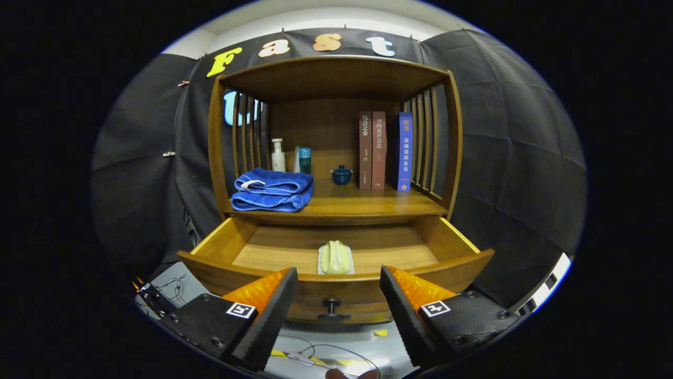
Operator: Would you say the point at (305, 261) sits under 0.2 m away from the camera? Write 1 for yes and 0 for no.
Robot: 0
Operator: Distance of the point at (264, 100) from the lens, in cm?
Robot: About 48.3 cm.
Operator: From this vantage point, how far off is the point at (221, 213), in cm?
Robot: I'd say 33.2 cm.
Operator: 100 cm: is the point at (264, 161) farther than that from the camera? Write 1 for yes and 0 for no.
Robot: 0
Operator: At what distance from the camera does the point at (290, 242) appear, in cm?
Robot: Around 42.1 cm.
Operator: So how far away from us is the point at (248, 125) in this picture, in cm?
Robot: Close to 44.8 cm.
